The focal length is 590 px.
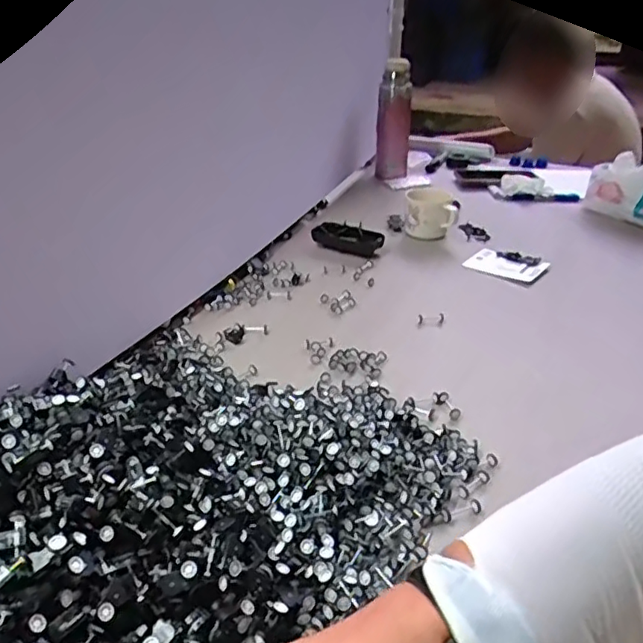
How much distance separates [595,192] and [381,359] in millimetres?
570

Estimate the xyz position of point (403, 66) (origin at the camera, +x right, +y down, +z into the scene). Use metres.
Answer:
(0.144, -0.445, 1.033)

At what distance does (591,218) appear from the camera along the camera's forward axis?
0.999m

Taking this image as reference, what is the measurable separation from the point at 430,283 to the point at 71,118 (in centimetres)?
83.9

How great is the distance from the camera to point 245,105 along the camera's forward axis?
1.108m

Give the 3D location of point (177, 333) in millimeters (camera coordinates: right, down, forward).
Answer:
(-161, 14, 662)

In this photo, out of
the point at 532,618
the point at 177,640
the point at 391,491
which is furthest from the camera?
the point at 391,491

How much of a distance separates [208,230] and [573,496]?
107.6cm

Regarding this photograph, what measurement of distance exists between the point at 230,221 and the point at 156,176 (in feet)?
0.582

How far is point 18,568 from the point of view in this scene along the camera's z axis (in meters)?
0.335

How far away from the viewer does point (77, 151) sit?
121.5cm

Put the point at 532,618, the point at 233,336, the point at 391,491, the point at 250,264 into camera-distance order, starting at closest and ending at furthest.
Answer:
1. the point at 532,618
2. the point at 391,491
3. the point at 233,336
4. the point at 250,264

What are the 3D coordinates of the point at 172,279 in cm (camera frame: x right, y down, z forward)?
(-33.4, -9.5, 132.7)

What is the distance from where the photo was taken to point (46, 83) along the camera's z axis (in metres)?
1.143

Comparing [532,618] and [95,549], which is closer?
[532,618]

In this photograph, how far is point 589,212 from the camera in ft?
3.281

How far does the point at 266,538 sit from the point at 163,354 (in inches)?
10.89

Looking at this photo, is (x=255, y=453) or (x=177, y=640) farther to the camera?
(x=255, y=453)

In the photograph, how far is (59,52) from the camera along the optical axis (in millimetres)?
1116

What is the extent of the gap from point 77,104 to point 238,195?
362 mm

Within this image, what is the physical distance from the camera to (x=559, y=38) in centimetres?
118.9

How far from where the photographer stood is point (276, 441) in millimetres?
464

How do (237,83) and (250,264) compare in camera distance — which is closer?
(250,264)
